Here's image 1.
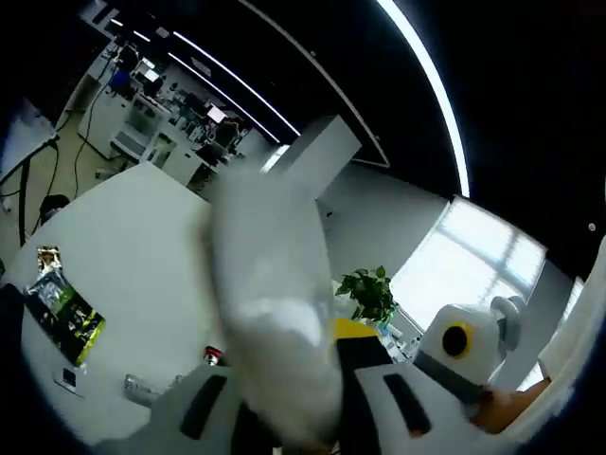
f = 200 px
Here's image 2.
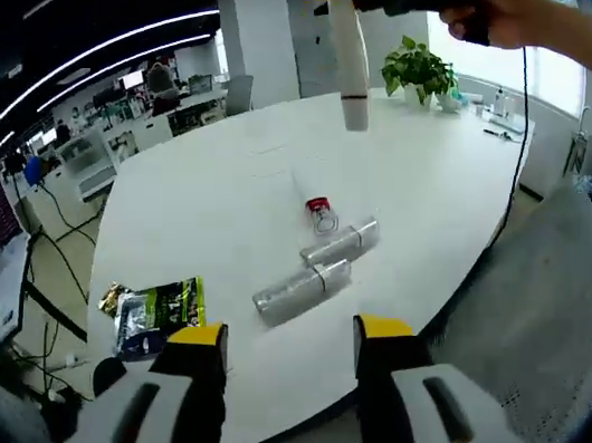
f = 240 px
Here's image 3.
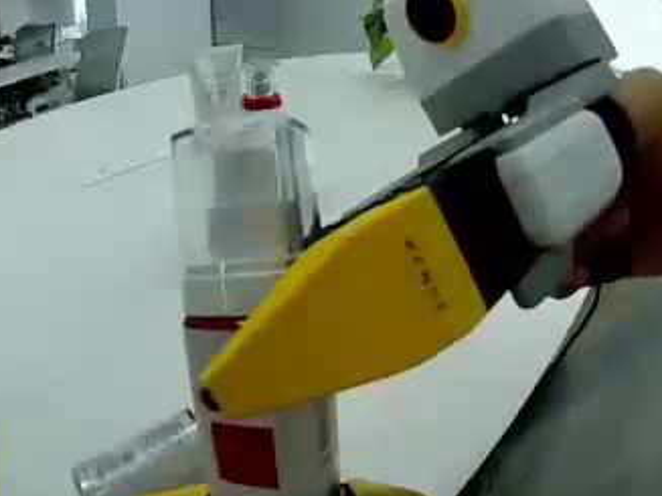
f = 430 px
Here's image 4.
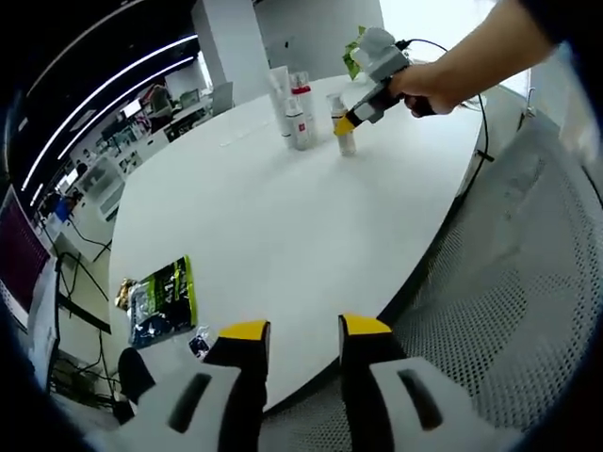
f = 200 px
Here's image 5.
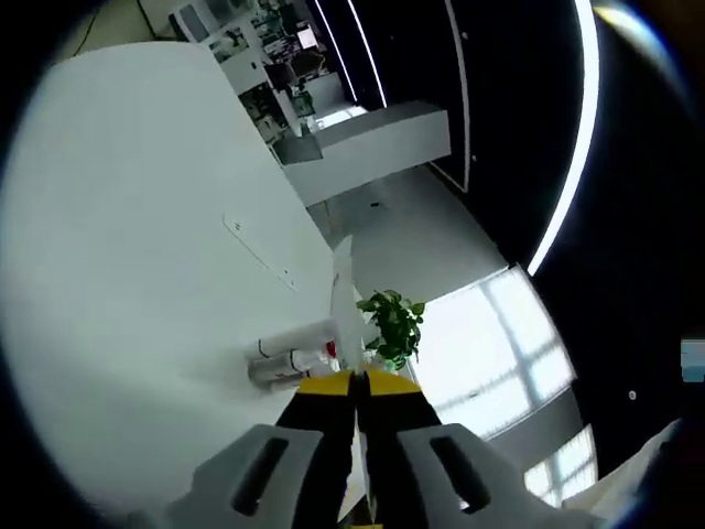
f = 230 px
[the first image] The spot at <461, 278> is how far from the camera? 5.9 feet
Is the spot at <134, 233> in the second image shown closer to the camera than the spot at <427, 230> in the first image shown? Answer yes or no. yes
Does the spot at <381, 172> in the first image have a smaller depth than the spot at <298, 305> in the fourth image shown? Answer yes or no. no
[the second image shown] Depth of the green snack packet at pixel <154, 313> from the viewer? 0.9 feet
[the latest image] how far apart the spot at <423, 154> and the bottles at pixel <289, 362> 10.3 feet
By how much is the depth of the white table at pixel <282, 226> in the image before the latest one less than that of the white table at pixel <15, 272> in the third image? 0.3 feet
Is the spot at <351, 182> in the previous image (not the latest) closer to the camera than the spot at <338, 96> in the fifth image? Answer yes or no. yes
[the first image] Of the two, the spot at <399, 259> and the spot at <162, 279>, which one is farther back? the spot at <399, 259>
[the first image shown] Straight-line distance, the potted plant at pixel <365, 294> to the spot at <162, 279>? 3.2 feet
